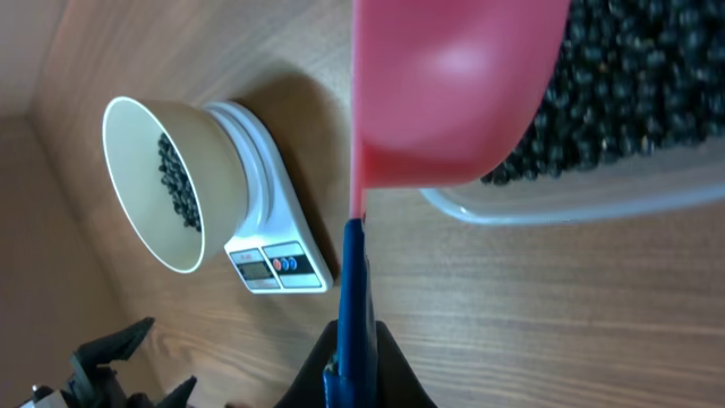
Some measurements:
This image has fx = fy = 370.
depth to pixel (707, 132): 144mm
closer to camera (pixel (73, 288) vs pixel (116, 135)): pixel (116, 135)
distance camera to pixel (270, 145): 346mm
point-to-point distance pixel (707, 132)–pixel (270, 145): 301mm
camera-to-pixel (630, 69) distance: 163mm
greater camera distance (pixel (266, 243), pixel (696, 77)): pixel (266, 243)
